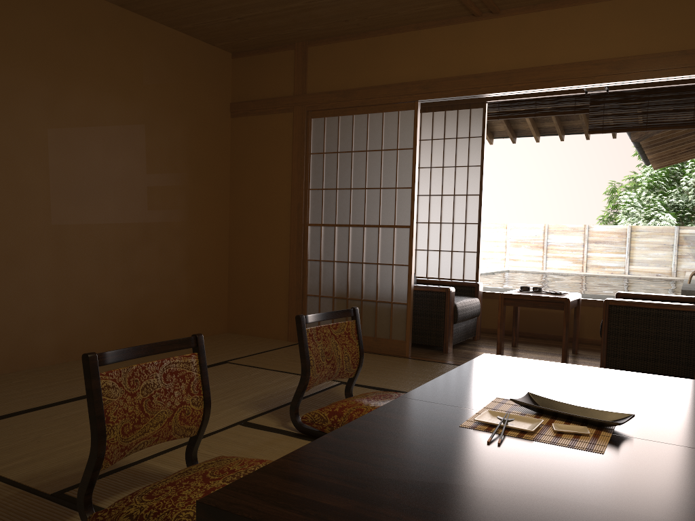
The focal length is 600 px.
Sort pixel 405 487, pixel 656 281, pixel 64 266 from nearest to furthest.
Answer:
pixel 405 487, pixel 64 266, pixel 656 281

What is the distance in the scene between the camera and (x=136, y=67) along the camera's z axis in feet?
14.6

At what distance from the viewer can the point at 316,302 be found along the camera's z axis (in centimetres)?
883

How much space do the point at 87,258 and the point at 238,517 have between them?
135 inches

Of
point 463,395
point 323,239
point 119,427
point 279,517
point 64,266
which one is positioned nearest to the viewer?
point 279,517

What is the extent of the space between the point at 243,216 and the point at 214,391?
2.23 meters

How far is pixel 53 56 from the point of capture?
3878mm

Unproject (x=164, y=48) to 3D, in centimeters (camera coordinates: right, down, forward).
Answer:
(-142, -174, 467)

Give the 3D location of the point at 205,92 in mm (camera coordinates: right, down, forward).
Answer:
(-1197, -1522, 5089)

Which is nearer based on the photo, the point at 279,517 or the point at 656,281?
the point at 279,517

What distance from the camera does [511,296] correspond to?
474 cm

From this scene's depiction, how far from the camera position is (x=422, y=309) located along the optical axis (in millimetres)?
4902

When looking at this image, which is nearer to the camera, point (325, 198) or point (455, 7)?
point (455, 7)

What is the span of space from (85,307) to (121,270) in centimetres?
39

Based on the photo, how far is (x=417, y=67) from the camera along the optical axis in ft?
14.7

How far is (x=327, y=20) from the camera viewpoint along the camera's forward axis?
175 inches

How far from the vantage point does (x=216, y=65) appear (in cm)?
518

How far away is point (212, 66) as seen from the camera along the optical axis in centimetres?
513

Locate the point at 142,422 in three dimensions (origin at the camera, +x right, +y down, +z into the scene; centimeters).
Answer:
(-66, 48, 193)

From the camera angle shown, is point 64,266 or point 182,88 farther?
point 182,88

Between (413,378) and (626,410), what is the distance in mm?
1985

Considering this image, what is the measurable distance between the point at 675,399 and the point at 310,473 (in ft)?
4.90

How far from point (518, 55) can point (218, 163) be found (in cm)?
263
